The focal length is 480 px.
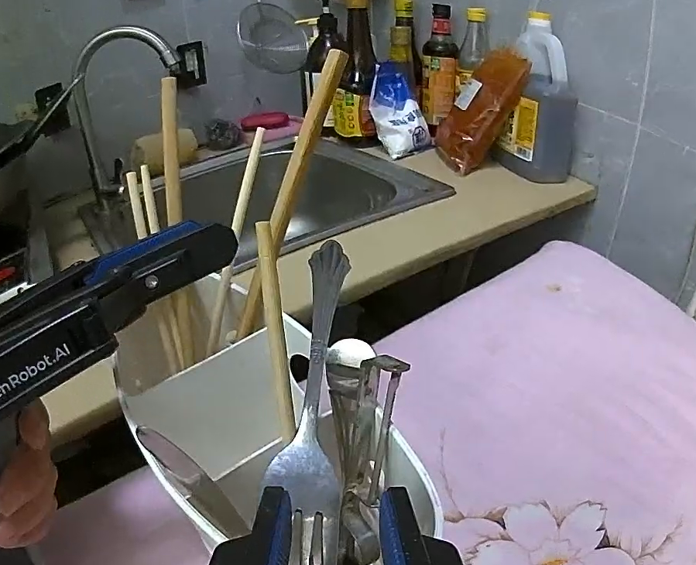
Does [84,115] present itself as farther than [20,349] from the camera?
Yes

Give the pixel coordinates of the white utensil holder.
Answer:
[414, 474]

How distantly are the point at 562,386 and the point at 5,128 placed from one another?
62.4 cm

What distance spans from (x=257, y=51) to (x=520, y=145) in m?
0.482

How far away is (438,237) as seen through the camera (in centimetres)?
50.9

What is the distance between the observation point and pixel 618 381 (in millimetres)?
317

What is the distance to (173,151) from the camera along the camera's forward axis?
0.214 meters

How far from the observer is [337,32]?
0.753 m

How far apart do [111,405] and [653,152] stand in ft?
2.364

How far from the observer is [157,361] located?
199 millimetres

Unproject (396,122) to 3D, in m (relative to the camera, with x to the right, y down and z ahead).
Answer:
(0.076, -0.252, 0.714)

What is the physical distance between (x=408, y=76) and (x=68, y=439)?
72.8 centimetres

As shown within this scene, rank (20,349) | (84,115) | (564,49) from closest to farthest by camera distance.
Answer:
1. (20,349)
2. (84,115)
3. (564,49)

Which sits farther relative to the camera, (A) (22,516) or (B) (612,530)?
(B) (612,530)

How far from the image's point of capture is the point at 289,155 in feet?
2.573

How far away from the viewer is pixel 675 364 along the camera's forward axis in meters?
0.327

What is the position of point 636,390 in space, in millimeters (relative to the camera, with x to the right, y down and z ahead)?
(221, 71, 309)

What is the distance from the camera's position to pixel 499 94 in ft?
2.013

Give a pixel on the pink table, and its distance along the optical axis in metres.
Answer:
(604, 419), 0.290 metres

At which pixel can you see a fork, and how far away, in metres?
(310, 474), 0.123 metres
